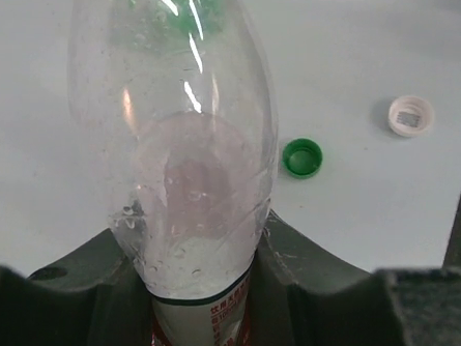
Q1. How wide does the white cap at (409, 113) measure? Give it in centimetres.
A1. About 3.2 cm.

Q2. Not the length, the width: how wide is the green cap at (301, 154)? Give it in centimetres.
A2. About 3.0 cm.

